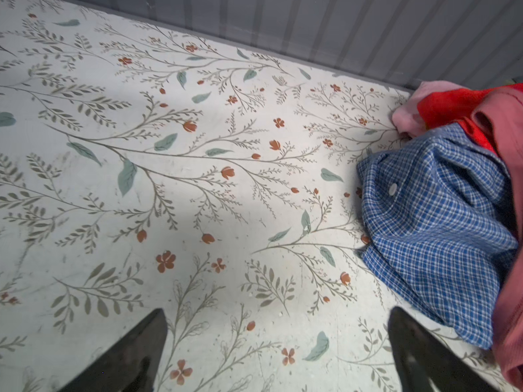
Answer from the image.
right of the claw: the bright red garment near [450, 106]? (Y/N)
Y
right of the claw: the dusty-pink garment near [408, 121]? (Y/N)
Y
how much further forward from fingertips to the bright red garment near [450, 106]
The forward offset of the bright red garment near [450, 106] from the gripper's fingertips along the gripper's pointing direction is 0.263 metres.
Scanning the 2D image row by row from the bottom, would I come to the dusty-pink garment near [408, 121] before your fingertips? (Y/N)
N.
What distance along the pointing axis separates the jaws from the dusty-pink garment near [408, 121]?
In the gripper's forward direction, the gap from the tips to the dusty-pink garment near [408, 121] measures 0.307 metres.
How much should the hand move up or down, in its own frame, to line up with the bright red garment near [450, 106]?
In the gripper's frame, the bright red garment near [450, 106] sits relative to its pointing line, up or down, at 0.049 metres up.
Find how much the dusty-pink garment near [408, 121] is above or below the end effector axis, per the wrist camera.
Seen from the wrist camera, the dusty-pink garment near [408, 121] sits off the gripper axis vertically, at 0.022 metres up.
